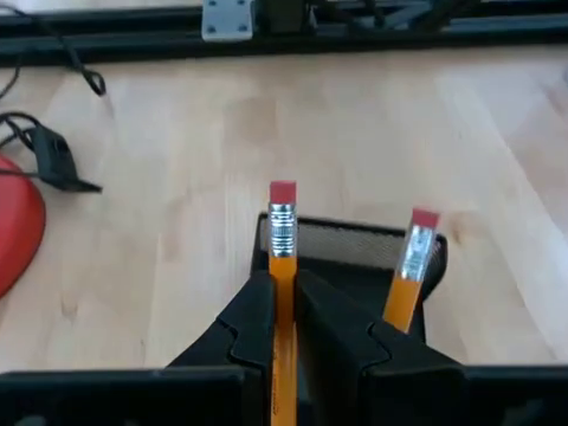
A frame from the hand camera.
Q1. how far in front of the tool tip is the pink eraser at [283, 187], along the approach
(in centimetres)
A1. 0.7 cm

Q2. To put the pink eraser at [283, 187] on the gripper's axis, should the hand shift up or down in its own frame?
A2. up

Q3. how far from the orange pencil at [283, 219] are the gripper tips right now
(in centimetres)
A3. 1.9 cm

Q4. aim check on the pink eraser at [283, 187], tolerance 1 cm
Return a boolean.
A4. false

